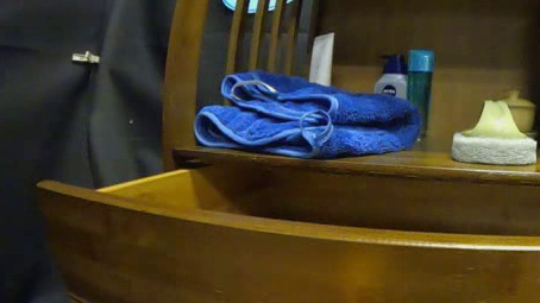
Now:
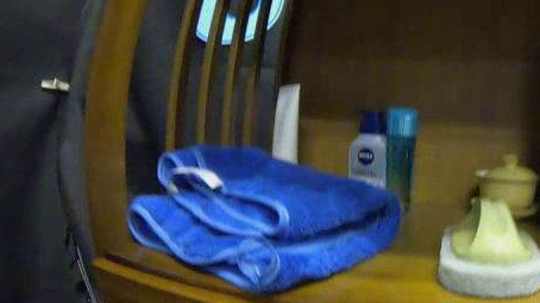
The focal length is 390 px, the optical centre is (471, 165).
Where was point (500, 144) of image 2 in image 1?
[504, 82]
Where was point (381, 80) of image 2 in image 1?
[401, 32]
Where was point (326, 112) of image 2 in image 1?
[354, 59]
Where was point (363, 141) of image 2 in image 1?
[386, 80]
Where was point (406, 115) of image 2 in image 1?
[424, 55]
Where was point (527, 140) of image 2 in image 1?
[526, 79]
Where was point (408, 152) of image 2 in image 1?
[425, 88]
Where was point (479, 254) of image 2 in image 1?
[483, 131]
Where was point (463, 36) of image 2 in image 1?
out of view
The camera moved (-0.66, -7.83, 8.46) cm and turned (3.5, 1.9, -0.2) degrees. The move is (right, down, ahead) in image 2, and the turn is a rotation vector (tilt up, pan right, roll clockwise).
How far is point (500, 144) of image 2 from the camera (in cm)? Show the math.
Same point in image 1: (504, 82)
Lens distortion: too large to triangulate
Estimated depth ~ 55.8 cm
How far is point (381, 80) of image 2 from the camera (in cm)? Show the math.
Same point in image 1: (401, 32)
Lens distortion: too large to triangulate
Estimated depth ~ 54.4 cm
